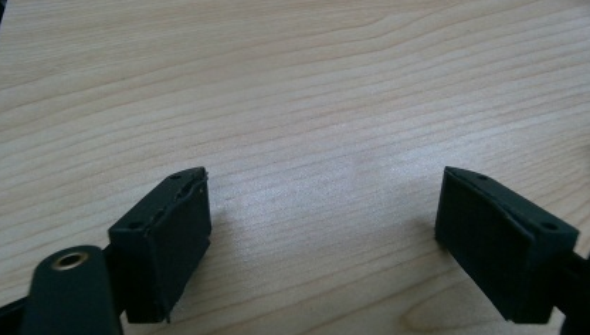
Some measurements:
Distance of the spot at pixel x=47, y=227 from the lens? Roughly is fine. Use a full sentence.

The distance between the lens and the spot at pixel x=47, y=227 is 0.10 m.

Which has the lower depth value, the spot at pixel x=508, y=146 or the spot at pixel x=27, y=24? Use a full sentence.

Of the spot at pixel x=508, y=146 and the spot at pixel x=27, y=24, the shallower in depth is the spot at pixel x=508, y=146.

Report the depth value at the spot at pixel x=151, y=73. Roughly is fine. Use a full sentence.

The distance from the camera to the spot at pixel x=151, y=73 is 0.14 m.

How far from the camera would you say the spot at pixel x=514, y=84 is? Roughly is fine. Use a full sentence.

Looking through the camera, the spot at pixel x=514, y=84 is about 0.14 m away.

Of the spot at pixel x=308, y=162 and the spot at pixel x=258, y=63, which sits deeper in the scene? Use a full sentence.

Between the spot at pixel x=308, y=162 and the spot at pixel x=258, y=63, the greater distance from the camera belongs to the spot at pixel x=258, y=63.

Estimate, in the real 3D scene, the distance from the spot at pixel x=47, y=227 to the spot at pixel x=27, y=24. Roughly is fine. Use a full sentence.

The distance of the spot at pixel x=47, y=227 from the spot at pixel x=27, y=24 is about 0.12 m.

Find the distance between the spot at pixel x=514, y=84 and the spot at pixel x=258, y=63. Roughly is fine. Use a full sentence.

The estimated distance from the spot at pixel x=258, y=63 to the spot at pixel x=514, y=84 is 0.11 m.

